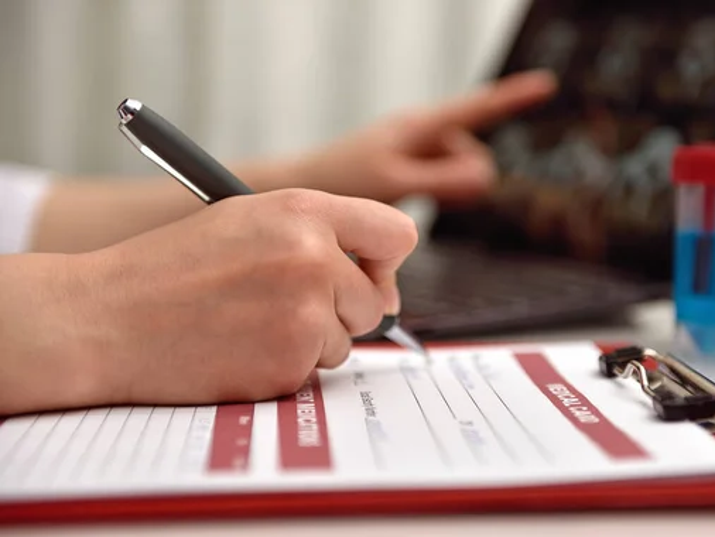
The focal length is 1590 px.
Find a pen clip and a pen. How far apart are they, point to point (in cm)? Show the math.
Pen clip: pixel (151, 154), depth ≈ 53.4 cm
Pen: pixel (208, 178), depth ≈ 54.5 cm
Difference in the image plane ≈ 1.9 cm
Depth difference = 54.5 − 53.4 = 1.1 cm
Straight-line distance = √(difference in the image plane² + depth difference²) = √(1.9² + 1.1²) = 2.2 cm
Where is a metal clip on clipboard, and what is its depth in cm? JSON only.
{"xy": [678, 389], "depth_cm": 53.1}
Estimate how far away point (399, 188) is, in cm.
85.9
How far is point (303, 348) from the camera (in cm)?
53.2
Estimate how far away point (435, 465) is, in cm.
46.7
